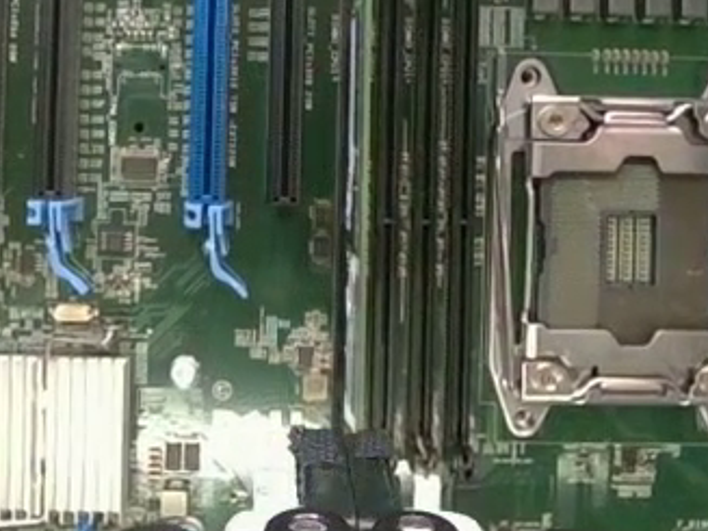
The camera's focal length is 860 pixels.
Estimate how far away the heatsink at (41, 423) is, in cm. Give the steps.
Actual size ≈ 4.3 cm
Opposite edges: (39, 522), (43, 357)
Size in the image = √((43 - 39)² + (522 - 357)²) = 165 px
Distance from the camera = focal length · actual size / size in the image = 860 · 4.3 / 165 = 22.4 cm
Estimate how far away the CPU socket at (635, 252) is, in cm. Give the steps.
Actual size ≈ 8.3 cm
Opposite edges: (635, 98), (635, 404)
Size in the image = 404 - 98 = 306 px
Distance from the camera = focal length · actual size / size in the image = 860 · 8.3 / 306 = 23.3 cm
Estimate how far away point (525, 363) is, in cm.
23.1
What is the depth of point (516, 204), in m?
0.234
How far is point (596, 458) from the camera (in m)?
0.235
